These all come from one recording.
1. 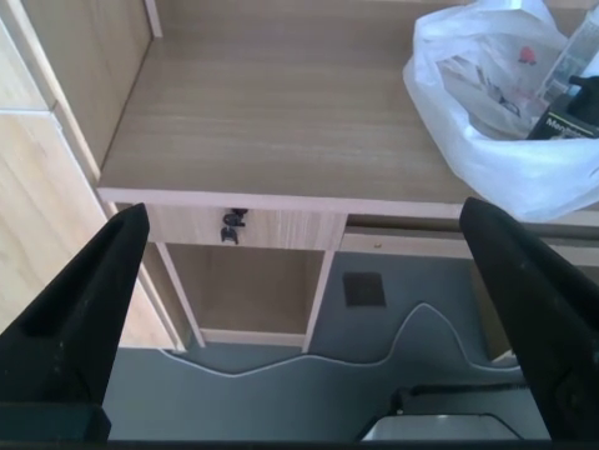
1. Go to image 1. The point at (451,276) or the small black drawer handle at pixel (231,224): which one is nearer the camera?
small black drawer handle at pixel (231,224)
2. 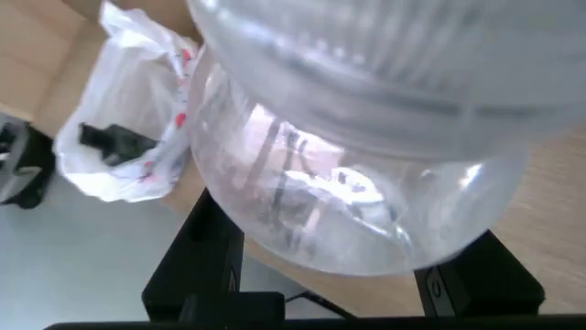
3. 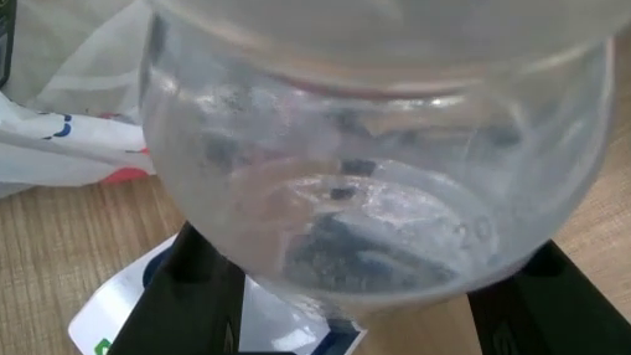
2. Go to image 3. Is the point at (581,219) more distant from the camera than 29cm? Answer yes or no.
Yes.
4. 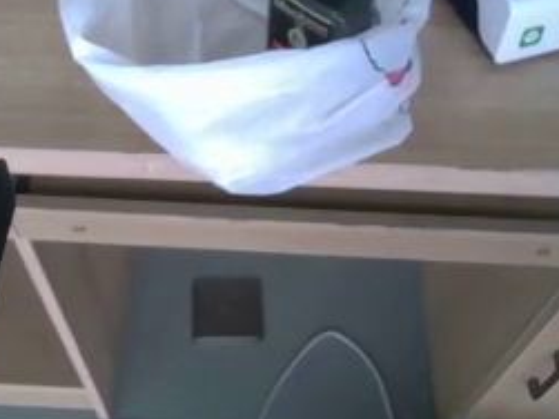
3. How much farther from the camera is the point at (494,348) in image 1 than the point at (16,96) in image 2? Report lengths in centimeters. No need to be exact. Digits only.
36
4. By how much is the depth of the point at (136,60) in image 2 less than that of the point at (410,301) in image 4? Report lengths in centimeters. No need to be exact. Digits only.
66
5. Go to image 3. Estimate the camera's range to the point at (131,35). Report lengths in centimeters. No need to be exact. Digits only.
26
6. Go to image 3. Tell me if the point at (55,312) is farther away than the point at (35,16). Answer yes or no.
No.
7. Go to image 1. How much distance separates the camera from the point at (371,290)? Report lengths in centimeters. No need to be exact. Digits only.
123
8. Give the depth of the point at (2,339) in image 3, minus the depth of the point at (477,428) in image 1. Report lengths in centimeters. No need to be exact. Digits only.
-69
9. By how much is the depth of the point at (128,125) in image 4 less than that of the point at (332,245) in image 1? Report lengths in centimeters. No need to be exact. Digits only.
12
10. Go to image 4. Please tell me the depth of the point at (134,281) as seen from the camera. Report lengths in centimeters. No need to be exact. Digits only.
122
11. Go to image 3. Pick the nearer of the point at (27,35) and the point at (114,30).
point at (27,35)
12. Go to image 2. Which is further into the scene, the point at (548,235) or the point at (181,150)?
point at (181,150)
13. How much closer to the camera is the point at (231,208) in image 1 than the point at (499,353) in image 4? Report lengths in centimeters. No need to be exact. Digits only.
36
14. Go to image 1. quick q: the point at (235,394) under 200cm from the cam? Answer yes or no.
Yes.
